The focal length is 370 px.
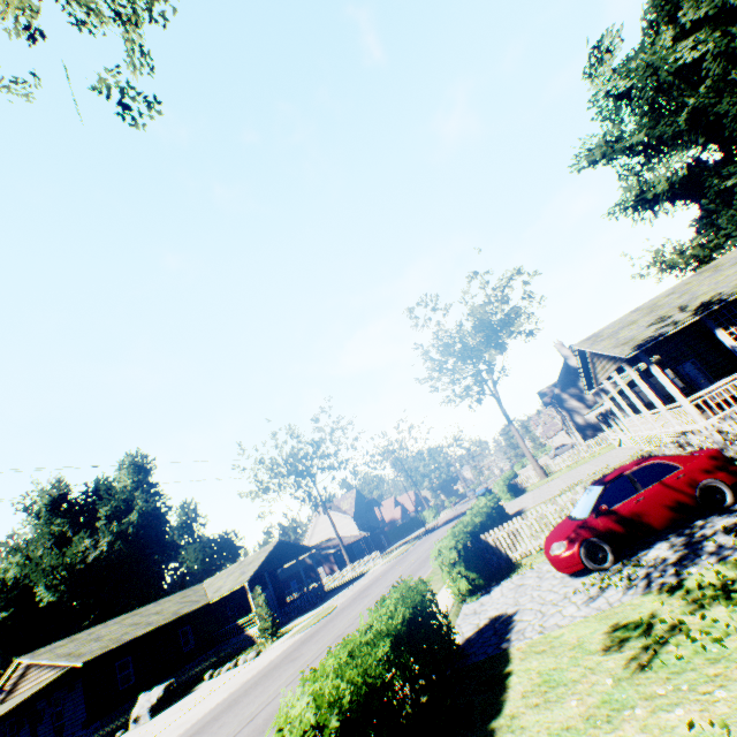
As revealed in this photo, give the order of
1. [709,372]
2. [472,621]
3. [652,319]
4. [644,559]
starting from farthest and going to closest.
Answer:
[709,372]
[652,319]
[472,621]
[644,559]

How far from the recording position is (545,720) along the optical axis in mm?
5055

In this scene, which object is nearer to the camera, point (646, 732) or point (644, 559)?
point (646, 732)

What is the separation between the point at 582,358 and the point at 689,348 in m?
4.78

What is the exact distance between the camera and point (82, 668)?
23266 millimetres

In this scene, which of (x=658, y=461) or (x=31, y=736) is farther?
(x=31, y=736)

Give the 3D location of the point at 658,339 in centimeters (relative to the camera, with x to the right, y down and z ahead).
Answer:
(1111, -113, 1413)

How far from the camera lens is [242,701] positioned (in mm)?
14211

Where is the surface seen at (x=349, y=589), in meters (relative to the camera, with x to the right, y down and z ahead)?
(-1.65, 19.19, 32.06)

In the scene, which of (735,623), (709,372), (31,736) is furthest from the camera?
(31,736)

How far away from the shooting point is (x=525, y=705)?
556cm

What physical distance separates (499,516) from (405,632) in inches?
662

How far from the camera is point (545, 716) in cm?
512

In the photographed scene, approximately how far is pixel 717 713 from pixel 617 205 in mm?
58463

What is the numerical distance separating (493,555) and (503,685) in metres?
7.77

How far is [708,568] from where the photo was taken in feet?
21.5

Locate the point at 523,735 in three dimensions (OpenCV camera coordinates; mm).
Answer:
(2100, 4973, 4996)

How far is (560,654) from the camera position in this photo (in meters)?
6.36

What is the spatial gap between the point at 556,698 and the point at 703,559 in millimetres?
4084

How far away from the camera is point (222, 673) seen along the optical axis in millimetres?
23438

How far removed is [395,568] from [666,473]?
25.1m

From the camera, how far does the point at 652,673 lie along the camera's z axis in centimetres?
488

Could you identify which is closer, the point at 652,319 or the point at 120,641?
the point at 652,319
